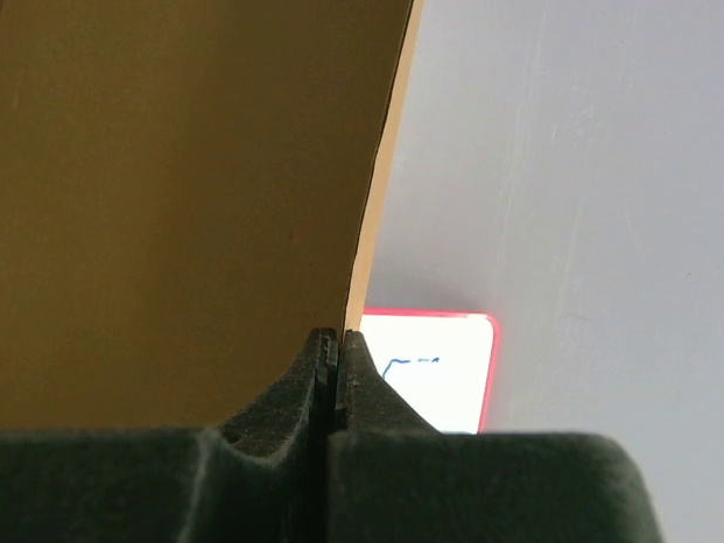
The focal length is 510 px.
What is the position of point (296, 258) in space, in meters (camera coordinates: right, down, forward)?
(-0.023, -0.005, 0.179)

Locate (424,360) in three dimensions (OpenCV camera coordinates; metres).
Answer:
(0.061, 0.086, 0.487)

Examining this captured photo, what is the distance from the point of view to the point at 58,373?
8.14 inches

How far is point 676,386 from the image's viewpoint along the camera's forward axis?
1.547 feet

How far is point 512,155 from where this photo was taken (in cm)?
49.5

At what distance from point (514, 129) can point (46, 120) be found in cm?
40.4

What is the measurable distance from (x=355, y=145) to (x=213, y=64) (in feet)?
0.21

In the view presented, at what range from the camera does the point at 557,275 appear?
49.7 centimetres

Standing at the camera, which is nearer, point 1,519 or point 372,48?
point 1,519

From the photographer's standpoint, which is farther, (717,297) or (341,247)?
(717,297)

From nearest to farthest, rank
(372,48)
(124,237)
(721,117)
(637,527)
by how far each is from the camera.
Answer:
(637,527) < (372,48) < (124,237) < (721,117)

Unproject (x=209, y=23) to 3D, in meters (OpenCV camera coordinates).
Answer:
(-0.058, -0.093, 0.190)

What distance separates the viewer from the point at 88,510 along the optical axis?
1.17 inches

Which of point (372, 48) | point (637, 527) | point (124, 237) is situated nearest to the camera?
point (637, 527)

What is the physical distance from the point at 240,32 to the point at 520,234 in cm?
37.9

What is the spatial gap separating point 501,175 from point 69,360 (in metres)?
0.41

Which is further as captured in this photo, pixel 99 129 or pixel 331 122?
pixel 99 129

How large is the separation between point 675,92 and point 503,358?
29.2cm

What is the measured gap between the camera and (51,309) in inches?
8.15

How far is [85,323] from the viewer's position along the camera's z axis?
204 millimetres

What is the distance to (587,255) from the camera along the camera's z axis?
48.6 cm

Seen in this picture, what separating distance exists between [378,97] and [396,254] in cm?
37.5

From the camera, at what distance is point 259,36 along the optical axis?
18.3 centimetres
